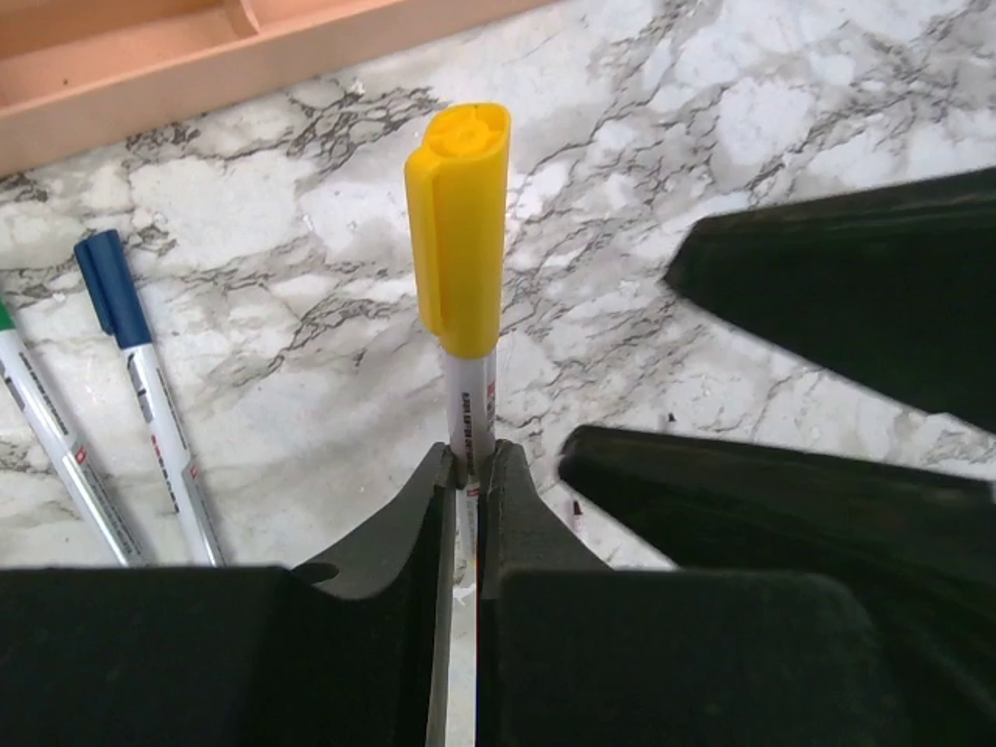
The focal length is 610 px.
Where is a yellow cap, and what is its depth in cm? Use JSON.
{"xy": [458, 171], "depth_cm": 7.7}
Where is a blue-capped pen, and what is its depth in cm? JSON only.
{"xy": [101, 260], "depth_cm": 20.7}
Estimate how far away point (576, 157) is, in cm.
28.0
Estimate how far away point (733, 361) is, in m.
0.314
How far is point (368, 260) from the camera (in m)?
0.248
